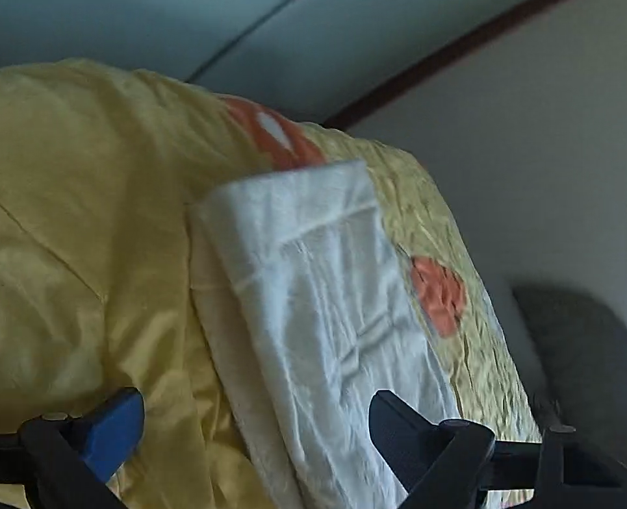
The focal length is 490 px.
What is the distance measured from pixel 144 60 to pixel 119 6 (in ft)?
0.544

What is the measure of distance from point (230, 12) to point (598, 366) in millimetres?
1515

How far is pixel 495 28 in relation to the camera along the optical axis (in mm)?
1424

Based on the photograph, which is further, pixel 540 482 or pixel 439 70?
pixel 439 70

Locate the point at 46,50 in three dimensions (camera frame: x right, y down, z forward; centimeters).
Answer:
(-36.1, -29.1, 55.5)

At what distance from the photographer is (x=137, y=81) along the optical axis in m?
0.245

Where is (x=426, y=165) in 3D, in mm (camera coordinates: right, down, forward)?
(389, -306, 1609)

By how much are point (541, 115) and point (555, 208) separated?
1.010 feet

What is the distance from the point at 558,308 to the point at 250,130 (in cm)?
146.0

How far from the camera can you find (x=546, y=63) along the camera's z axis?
4.590 ft

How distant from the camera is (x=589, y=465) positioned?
76 mm

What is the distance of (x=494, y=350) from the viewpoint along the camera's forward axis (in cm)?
67.7

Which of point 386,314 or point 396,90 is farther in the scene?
point 396,90

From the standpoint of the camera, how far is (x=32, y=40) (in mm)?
514

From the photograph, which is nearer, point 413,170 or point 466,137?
point 413,170

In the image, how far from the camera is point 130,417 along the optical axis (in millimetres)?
121

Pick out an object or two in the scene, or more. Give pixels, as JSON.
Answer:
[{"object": "pants", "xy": [324, 316]}]

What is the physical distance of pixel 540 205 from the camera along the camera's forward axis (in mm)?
1467
